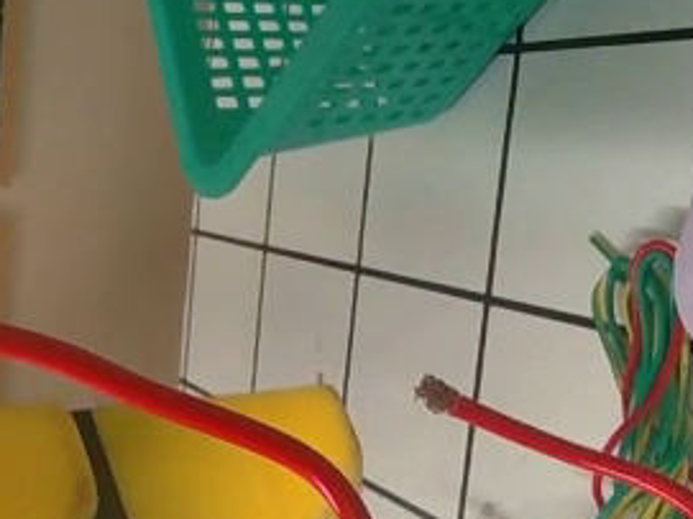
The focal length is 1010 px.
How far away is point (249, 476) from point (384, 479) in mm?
300

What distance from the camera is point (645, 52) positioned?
34.8 centimetres

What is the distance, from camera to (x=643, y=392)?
0.322 meters

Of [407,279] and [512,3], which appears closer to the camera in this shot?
[512,3]

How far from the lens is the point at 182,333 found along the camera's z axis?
2.223 ft

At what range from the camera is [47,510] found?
0.382ft

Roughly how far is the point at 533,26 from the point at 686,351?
147mm

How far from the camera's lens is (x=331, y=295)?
1.694ft

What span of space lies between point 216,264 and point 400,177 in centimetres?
20.2

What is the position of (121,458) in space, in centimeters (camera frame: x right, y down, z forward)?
(-4.3, 3.8, 19.2)

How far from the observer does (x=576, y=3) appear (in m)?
0.378

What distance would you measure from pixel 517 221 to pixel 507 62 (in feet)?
0.210

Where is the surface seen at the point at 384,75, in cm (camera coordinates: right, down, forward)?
(1.4, -6.7, 38.1)

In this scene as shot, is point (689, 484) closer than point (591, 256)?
Yes

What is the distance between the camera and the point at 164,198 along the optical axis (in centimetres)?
73.2

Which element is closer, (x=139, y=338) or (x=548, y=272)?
(x=548, y=272)

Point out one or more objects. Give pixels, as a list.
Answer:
- cables (643, 451)
- red cable (187, 405)

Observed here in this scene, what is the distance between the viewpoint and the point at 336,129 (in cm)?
40.4
